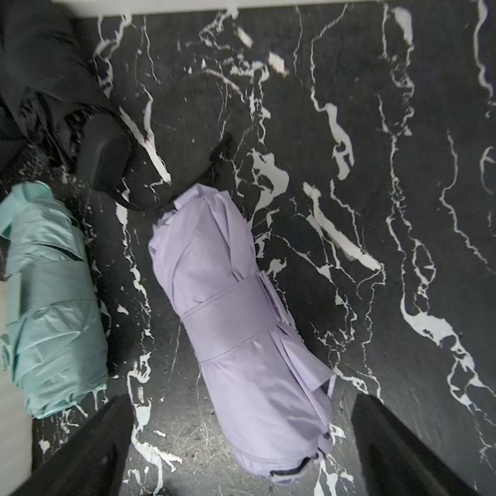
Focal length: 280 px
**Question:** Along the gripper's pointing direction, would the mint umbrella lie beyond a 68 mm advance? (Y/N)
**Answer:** Y

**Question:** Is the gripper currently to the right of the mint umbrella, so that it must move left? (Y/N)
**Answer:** Y

